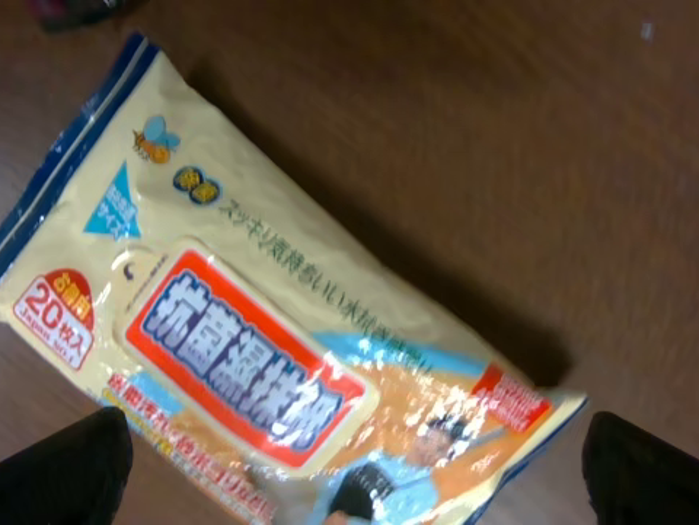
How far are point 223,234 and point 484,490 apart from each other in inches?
5.32

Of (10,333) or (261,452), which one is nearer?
(261,452)

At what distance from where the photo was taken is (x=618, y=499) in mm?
83

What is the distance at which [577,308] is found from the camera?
0.649 feet

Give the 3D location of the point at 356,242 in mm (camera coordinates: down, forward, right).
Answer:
(-8, 185, 3)

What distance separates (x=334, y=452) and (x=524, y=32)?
18.5 centimetres

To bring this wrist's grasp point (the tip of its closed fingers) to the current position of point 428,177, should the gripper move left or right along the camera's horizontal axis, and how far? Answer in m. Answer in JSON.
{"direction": "right", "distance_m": 0.033}

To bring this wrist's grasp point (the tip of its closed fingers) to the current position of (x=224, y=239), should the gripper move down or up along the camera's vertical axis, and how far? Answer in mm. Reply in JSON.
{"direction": "up", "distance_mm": 43}

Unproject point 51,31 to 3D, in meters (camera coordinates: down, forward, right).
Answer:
(-0.102, 0.209, -0.132)

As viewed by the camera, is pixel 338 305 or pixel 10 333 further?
pixel 10 333

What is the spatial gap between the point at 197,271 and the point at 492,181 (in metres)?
0.125

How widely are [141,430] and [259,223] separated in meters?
0.094

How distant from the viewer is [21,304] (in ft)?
0.636

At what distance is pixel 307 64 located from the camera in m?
0.202

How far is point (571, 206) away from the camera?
0.644 ft

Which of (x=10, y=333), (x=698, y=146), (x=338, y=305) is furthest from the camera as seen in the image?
(x=10, y=333)

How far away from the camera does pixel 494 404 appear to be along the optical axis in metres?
0.169

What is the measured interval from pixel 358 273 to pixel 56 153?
0.133 metres

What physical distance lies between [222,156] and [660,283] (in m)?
0.187

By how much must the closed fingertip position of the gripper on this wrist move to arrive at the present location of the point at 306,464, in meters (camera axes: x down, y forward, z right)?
(0.040, 0.080, -0.017)

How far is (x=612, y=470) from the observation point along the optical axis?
8.4cm

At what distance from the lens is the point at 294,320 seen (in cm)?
17.2

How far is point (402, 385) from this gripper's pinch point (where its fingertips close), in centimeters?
7.9

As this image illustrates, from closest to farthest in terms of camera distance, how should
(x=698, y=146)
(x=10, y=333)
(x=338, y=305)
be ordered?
(x=338, y=305), (x=698, y=146), (x=10, y=333)

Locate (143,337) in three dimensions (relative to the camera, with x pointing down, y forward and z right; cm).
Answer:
(2.8, 17.8, -7.7)

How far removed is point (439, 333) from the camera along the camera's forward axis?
174 mm

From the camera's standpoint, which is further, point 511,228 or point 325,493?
point 511,228
